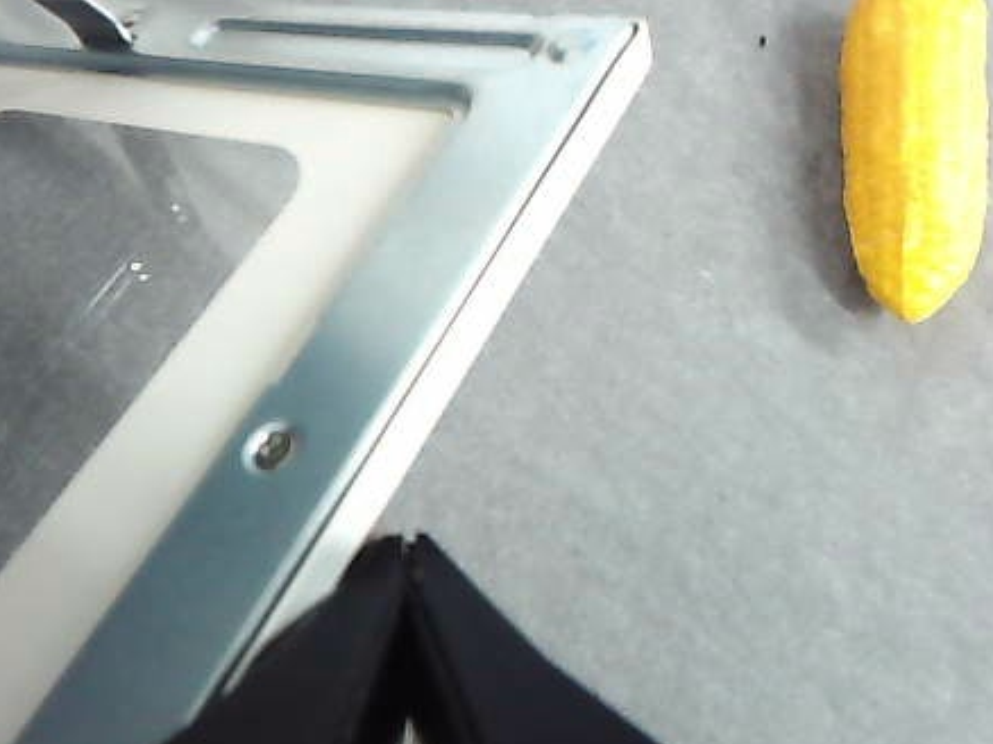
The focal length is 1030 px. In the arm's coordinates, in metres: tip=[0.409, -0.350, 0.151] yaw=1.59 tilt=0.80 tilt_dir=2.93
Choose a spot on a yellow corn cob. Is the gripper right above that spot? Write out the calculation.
Yellow corn cob: at (912, 132)
Where the gripper would land: (275, 714)
Offset right in the image ≈ 0.189 m
Offset up in the image ≈ 0.176 m
Image right, in the arm's axes = (cos(yaw), sin(yaw)) = (cos(1.59), sin(1.59)) = (-0.019, 1.000)
Image up, in the arm's axes = (-sin(yaw), cos(yaw)) = (-1.000, -0.019)
Move = offset right * image right + offset up * image up = 0.189 * (-0.019, 1.000) + 0.176 * (-1.000, -0.019) = (-0.180, 0.186) m
New position = tip + move = (0.409, -0.350) + (-0.180, 0.186) = (0.229, -0.164) m
Distance to move = sqrt((-0.180)^2 + 0.186^2) = 0.259 m
Lined up (within 0.02 m)? 0.259 >= 0.02, so no
